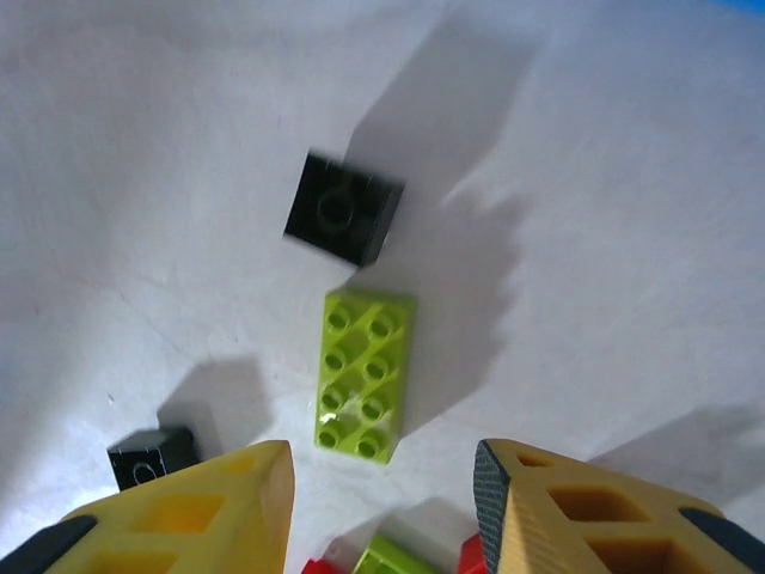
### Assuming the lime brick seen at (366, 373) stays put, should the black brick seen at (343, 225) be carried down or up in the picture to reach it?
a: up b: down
b: down

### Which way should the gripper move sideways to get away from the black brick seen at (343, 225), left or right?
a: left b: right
b: right

